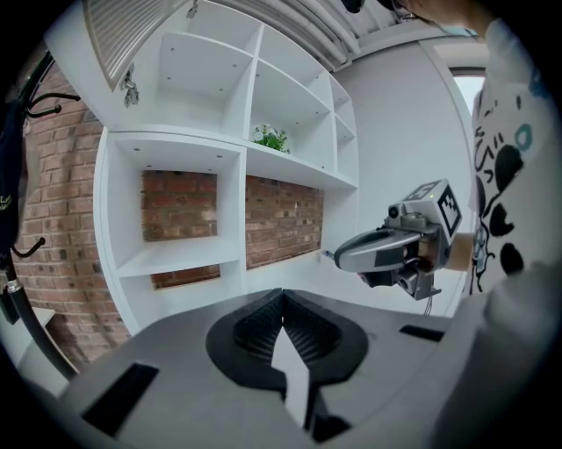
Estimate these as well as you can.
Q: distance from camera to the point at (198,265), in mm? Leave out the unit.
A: 239
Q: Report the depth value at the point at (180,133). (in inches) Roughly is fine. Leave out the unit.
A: 7
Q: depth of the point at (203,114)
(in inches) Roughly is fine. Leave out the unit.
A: 15
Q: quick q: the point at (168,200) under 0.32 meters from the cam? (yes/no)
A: No.
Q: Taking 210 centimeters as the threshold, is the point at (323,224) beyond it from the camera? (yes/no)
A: No.
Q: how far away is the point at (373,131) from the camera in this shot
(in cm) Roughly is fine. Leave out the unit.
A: 81
